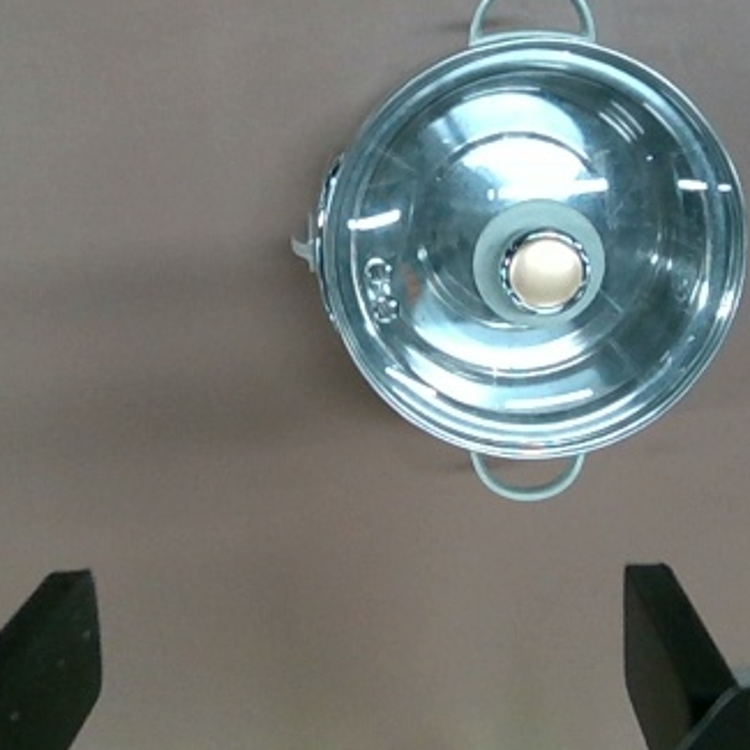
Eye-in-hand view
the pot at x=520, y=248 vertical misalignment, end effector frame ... Up: 3 cm
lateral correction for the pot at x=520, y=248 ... Right
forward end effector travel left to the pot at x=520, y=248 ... 31 cm
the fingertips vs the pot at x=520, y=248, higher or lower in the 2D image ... Lower
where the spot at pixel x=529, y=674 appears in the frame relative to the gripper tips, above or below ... Below
